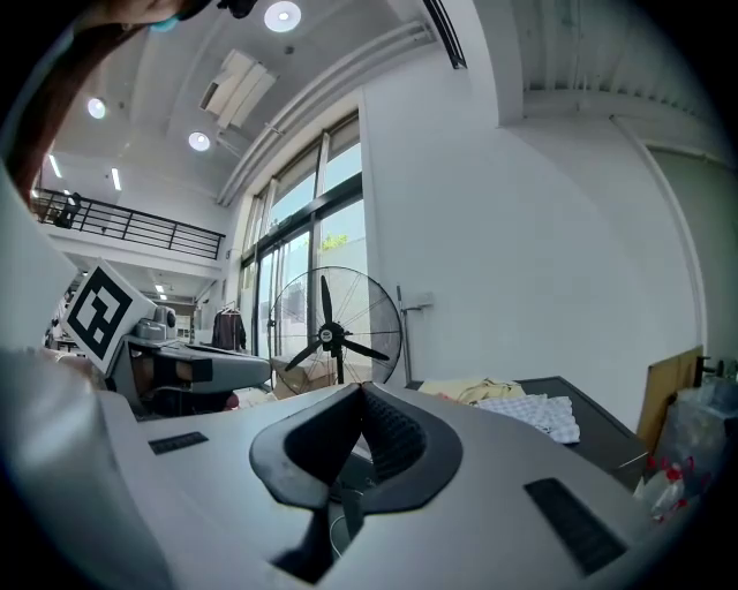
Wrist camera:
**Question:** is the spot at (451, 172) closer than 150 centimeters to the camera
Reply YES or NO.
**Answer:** YES.

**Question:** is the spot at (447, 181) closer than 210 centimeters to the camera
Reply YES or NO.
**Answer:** YES.

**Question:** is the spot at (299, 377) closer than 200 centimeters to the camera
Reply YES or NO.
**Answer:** YES.

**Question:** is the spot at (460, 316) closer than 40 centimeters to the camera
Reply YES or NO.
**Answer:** NO.

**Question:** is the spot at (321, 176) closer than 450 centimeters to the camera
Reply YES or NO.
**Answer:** YES.

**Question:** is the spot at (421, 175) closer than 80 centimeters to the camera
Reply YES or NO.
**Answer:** NO.

